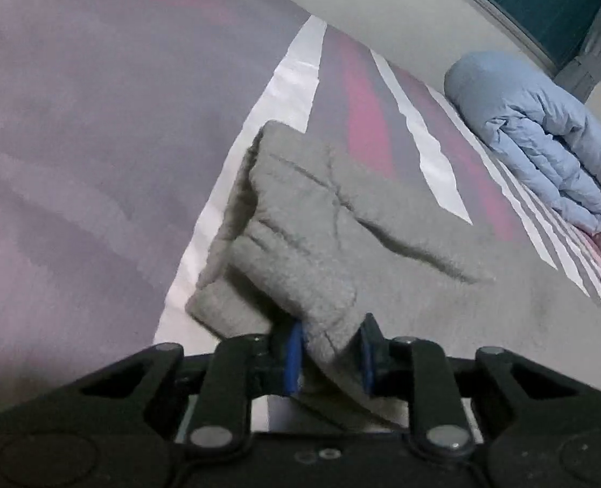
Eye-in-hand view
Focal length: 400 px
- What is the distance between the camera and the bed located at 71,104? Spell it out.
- nineteen centimetres
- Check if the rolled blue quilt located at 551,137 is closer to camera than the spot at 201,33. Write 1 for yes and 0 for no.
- 0
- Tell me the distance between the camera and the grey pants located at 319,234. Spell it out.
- seventeen centimetres
